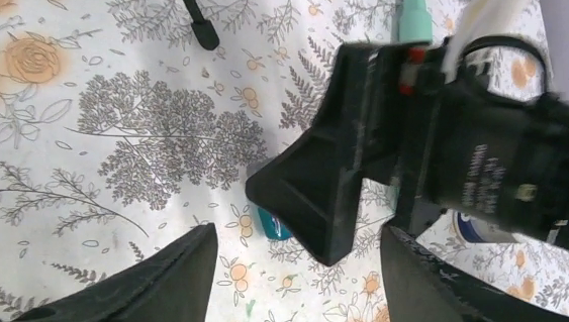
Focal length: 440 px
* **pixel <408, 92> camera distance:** 185mm
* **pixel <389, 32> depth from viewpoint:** 441mm
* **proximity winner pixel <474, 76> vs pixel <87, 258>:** pixel <474, 76>
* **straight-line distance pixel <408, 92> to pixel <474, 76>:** 40mm
